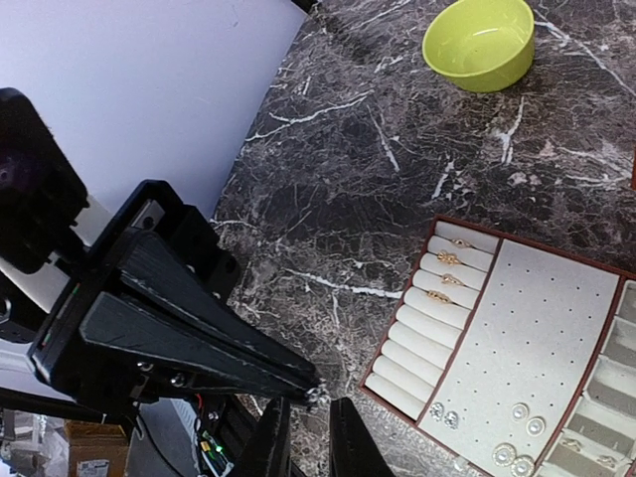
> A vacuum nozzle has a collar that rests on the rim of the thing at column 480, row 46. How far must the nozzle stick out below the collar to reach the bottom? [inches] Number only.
1.6
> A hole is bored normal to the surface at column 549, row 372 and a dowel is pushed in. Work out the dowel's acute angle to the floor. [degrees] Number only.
89
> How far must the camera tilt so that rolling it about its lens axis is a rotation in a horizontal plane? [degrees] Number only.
48
